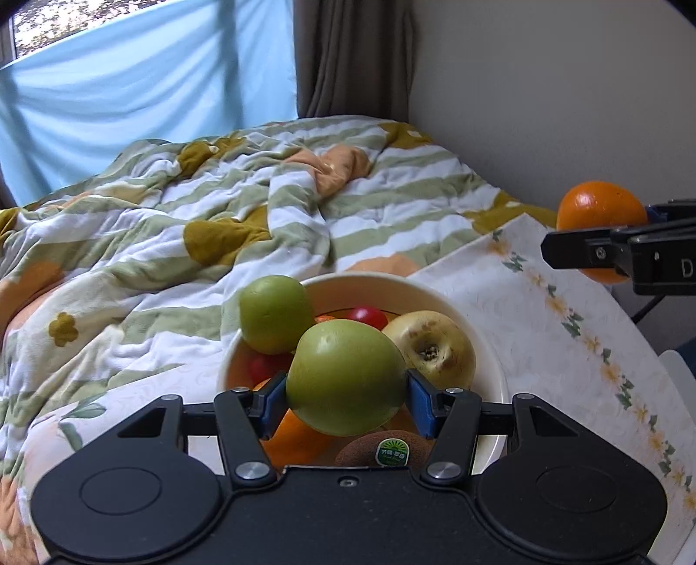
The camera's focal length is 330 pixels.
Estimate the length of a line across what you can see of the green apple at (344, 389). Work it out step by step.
True span ≈ 4.6 cm
Edge pixels: (332, 435), (364, 323)
Span in the image = √((364 - 332)² + (435 - 323)²) = 116 px
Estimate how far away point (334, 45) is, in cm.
90.5
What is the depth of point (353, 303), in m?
0.264
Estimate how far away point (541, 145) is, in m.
0.702
